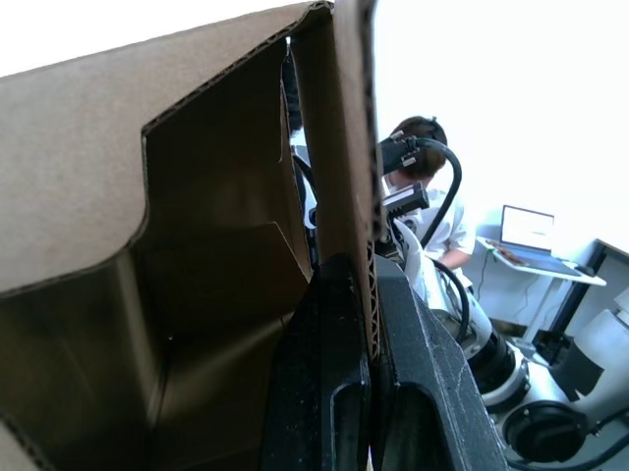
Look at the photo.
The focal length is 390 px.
How far back from the lens is the surface at <571, 366>?
around 0.350 m

Does the surface at <412, 337> appear closer to the camera than the surface at <304, 247> in this picture? Yes or no?
yes

Give me the depth of the surface at <121, 330>.
around 0.128 m

Report the depth value at the surface at <539, 403>.
around 0.321 m

Guess how far the surface at <444, 361> is from the lens.
around 0.064 m

Find the depth of the surface at <344, 311>.
around 0.070 m

How distant is the surface at <539, 403> from the surface at <444, 361>?
around 0.330 m

